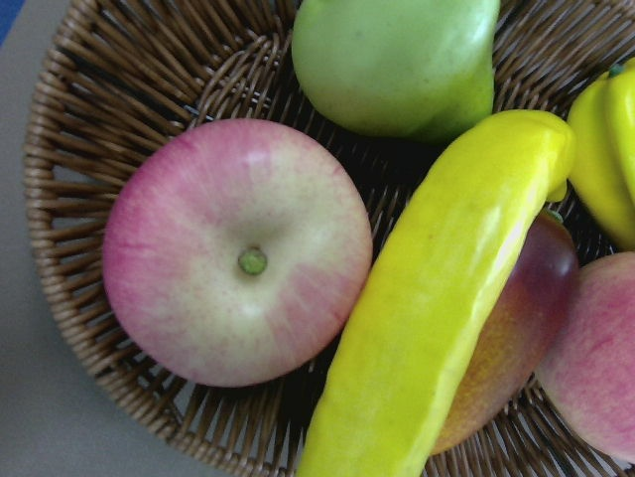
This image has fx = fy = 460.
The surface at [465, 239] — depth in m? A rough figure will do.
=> 0.13
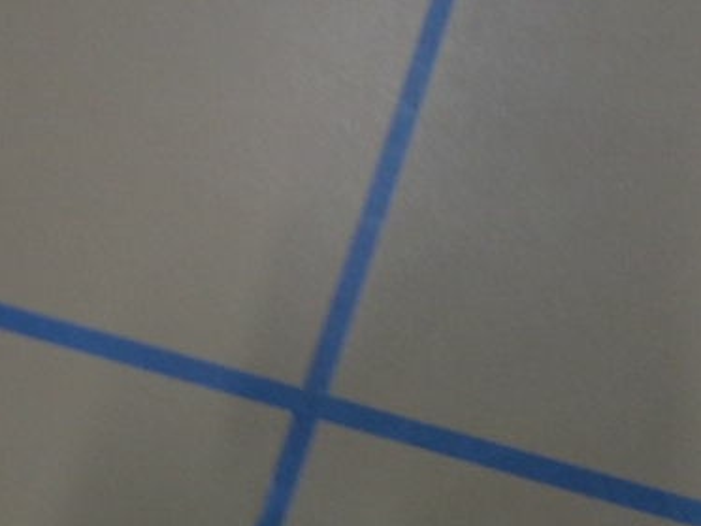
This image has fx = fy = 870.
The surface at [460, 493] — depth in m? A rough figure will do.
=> 0.32
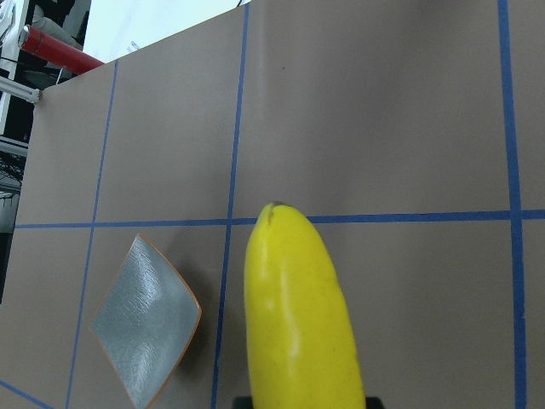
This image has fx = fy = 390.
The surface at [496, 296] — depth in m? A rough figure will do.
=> 0.41
